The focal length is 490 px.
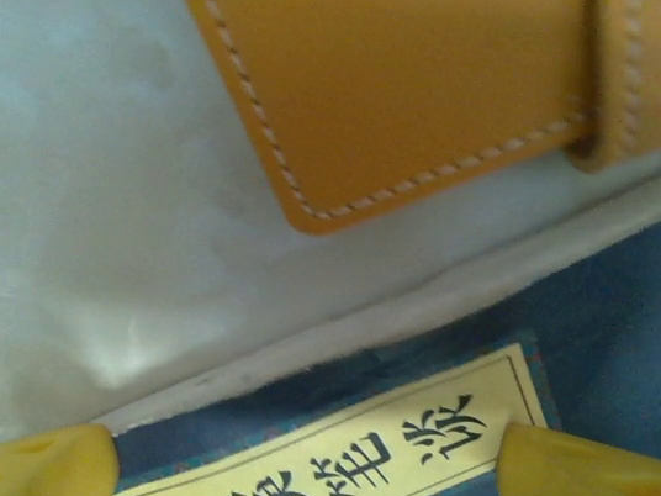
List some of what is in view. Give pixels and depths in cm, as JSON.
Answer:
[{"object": "booklet", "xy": [614, 339], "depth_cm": 9.1}]

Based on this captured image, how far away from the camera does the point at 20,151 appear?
72 mm

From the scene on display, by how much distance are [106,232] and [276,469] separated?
0.188 feet

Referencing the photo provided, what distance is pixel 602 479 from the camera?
0.072 m

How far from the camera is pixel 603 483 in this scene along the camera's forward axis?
0.071 metres

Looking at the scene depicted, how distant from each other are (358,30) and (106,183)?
0.046 metres

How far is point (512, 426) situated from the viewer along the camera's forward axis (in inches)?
3.58

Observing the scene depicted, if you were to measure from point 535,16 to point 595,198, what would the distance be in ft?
0.123

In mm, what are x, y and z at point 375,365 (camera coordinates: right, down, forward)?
(8, 22, 91)

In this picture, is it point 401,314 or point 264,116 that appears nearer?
point 264,116

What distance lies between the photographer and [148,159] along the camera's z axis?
0.075 m

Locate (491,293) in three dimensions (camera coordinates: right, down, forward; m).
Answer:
(0.029, 0.008, 0.090)

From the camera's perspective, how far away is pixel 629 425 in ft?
0.326

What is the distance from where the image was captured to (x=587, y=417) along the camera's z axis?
0.321 feet

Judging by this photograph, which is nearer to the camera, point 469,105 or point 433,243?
point 469,105

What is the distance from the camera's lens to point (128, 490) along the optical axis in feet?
0.313

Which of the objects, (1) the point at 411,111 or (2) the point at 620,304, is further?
(2) the point at 620,304

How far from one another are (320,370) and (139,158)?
49 mm
